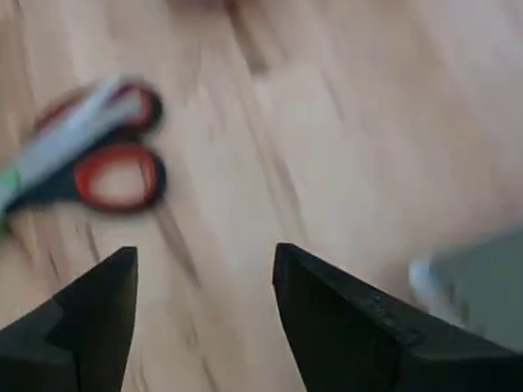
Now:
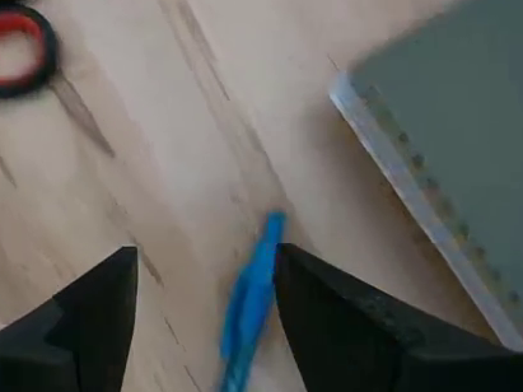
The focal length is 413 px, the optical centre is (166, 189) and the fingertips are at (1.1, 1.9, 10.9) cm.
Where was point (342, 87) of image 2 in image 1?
[424, 274]
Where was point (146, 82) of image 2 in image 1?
[237, 221]
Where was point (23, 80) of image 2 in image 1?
[131, 203]
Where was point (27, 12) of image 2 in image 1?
[146, 150]
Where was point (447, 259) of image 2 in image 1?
out of view
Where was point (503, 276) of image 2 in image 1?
out of view
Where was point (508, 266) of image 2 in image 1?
out of view
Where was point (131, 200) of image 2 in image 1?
[208, 328]
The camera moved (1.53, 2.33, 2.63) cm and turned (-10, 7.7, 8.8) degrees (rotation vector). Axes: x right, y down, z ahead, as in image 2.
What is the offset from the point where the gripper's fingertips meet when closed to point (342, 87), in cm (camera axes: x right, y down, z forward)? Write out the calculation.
In image 1: (424, 274)
Lens distortion: small
Without the rotation = (424, 274) rotated by (10, -7.7, -8.8) degrees = (354, 165)
Disparity in y = 165 - 87 = 78 px
Pixels from centre = 165 - 189 = -24 px
Depth = (focal length × move down - pixels from centre × move ahead) / disparity = (413 × 2.33 - (-24) × 2.63) / 78 = (962.29 - (-63.12)) / 78 = 1025.41 / 78 = 13.1 cm
Right of the camera = (x - centre x) × depth / focal length = (342 - 166) × 13.1 / 413 = 5.6 cm
Down from the camera = (y - centre y) × depth / focal length = (87 - 189) × 13.1 / 413 = -3.2 cm
Offset = (right, down, depth) - fingertips = (5.6, -3.2, 13.1) - (1.1, 1.9, 10.9) = (4.5, -5.1, 2.2) cm
Is that point where the fingertips would close? no
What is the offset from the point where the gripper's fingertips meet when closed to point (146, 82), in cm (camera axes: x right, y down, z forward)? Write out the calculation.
In image 1: (237, 221)
Lens distortion: small
Without the rotation = (237, 221) rotated by (10, -7.7, -8.8) degrees = (180, 142)
Disparity in y = 142 - 82 = 60 px
Pixels from centre = 142 - 189 = -47 px
Depth = (focal length × move down - pixels from centre × move ahead) / disparity = (413 × 2.33 - (-47) × 2.63) / 60 = (962.29 - (-123.61)) / 60 = 1085.9 / 60 = 18.1 cm
Right of the camera = (x - centre x) × depth / focal length = (146 - 166) × 18.1 / 413 = -0.9 cm
Down from the camera = (y - centre y) × depth / focal length = (82 - 189) × 18.1 / 413 = -4.7 cm
Offset = (right, down, depth) - fingertips = (-0.9, -4.7, 18.1) - (1.1, 1.9, 10.9) = (-2.0, -6.6, 7.2) cm
Is that point where the fingertips would close? no
